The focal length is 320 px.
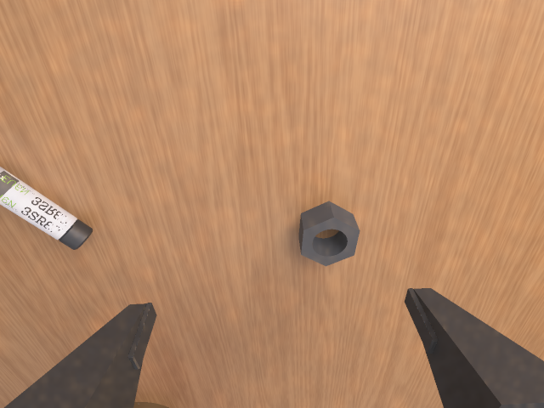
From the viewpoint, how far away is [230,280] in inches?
8.92

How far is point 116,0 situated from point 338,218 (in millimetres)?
145

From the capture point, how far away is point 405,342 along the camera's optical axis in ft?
0.890

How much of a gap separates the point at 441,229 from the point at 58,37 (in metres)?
0.229

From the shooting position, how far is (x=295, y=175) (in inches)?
7.16

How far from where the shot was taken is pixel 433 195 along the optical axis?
0.191 m

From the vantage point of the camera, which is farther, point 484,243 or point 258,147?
point 484,243

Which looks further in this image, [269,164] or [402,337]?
[402,337]

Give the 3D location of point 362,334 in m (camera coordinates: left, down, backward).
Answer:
(-0.074, 0.107, -0.264)

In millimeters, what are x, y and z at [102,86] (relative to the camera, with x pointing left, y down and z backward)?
(81, -56, -153)

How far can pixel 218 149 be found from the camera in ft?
0.565

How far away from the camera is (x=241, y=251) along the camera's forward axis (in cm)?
21.2

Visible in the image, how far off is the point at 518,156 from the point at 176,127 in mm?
186

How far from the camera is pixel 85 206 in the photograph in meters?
0.191

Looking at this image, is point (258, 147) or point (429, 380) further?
point (429, 380)

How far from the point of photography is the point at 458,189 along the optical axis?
0.621 ft

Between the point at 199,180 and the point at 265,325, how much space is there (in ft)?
0.445

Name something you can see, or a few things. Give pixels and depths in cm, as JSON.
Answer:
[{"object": "nut", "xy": [332, 244], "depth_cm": 20.1}]
